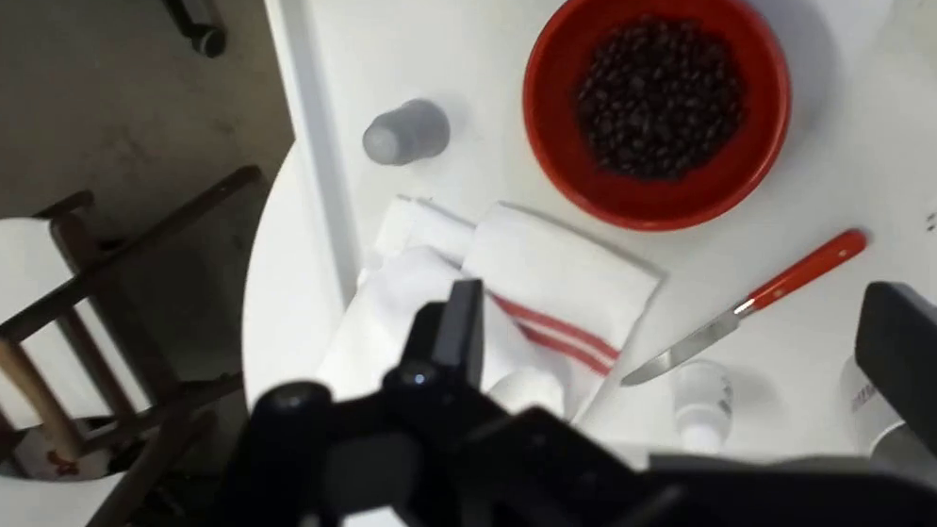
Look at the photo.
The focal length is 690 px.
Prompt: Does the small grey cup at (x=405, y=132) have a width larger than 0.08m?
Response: No

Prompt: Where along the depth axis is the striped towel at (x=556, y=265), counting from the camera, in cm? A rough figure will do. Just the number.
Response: 53

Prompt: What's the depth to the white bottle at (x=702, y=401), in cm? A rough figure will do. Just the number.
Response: 50

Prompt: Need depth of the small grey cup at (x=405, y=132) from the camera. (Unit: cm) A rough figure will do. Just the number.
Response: 48

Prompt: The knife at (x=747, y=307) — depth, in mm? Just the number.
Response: 505

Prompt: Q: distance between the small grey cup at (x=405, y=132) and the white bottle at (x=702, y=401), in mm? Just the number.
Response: 287

